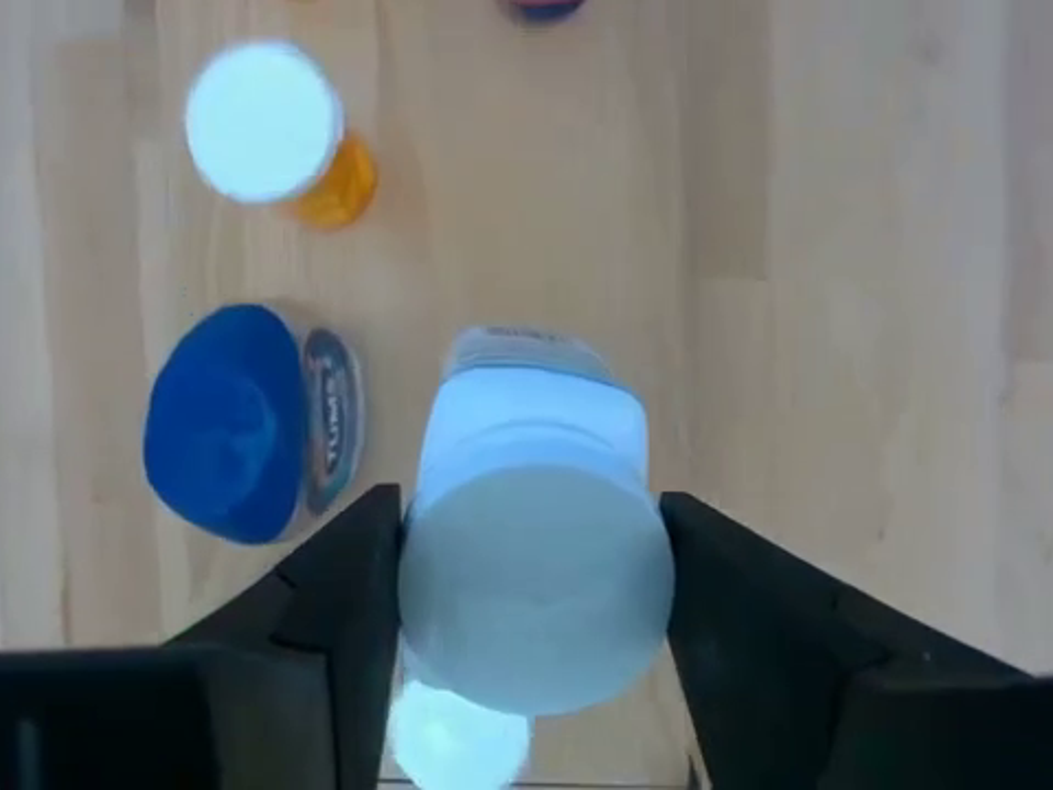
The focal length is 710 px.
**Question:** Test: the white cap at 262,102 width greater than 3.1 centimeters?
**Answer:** yep

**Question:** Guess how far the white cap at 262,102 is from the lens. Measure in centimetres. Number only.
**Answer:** 20.7

